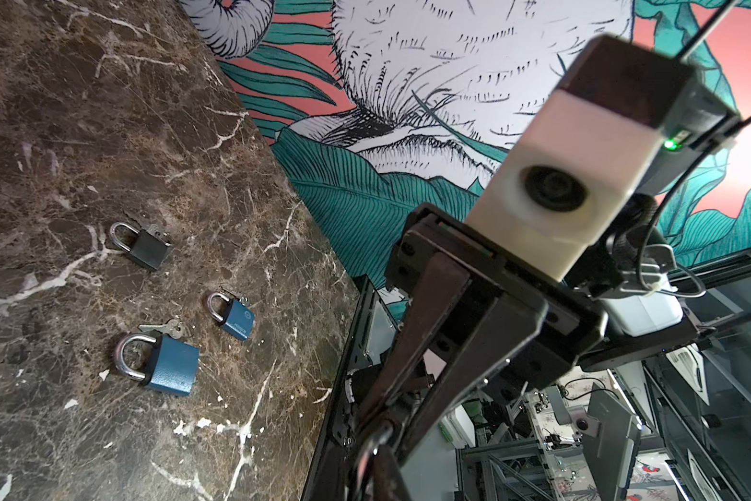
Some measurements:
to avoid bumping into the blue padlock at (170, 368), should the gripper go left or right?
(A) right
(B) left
A

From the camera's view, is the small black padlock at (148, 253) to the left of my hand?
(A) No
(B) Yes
B

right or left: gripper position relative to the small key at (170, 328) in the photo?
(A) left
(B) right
B

